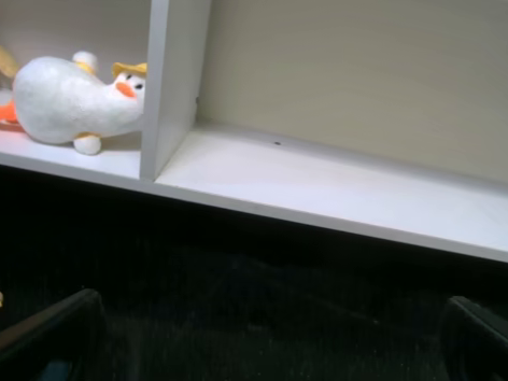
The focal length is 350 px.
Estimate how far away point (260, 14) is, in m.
0.423
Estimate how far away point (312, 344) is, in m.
0.307
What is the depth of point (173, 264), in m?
0.363
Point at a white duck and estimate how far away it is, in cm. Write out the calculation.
Position in the image: (67, 108)
Edges: (38, 140), (54, 58)
Size in pixels = √((54 - 38)² + (140 - 58)²) = 84 px
True size ≈ 7.1 cm
Distance = focal length × true size / size in pixels = 350 × 7.1 / 84 = 29.6 cm
